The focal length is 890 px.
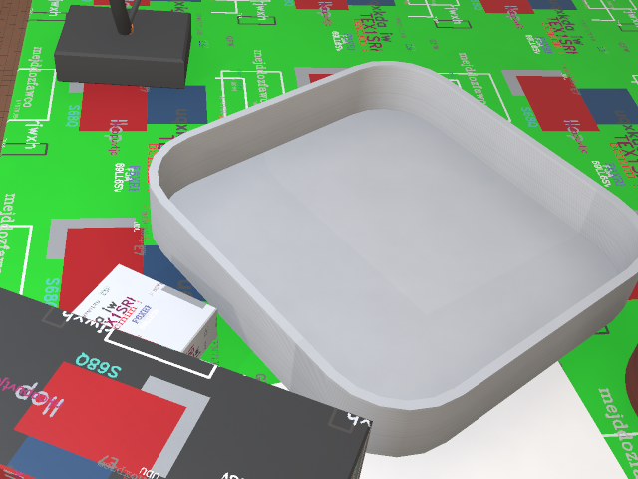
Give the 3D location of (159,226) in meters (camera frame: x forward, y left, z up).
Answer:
(0.574, 0.103, 0.009)

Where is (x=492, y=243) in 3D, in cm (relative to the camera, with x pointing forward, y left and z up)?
(62.0, -12.2, -0.3)

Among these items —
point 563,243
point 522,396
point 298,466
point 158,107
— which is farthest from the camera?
point 158,107

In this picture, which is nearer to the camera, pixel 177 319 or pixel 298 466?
pixel 298 466

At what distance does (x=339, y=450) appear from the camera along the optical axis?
257mm

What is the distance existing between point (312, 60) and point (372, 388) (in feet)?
1.152

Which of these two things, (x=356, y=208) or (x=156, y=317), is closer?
(x=156, y=317)

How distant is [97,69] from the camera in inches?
27.80

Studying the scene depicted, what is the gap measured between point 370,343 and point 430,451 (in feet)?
0.259

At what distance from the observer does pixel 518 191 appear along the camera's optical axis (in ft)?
2.179

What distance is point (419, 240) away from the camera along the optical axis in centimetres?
61.5

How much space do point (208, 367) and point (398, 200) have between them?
0.387 metres

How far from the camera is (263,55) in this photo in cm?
77.0

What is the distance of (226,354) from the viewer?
0.534 meters

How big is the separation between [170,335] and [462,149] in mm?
300

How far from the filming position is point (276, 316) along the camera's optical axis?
0.499 metres

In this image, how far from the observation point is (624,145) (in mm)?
725
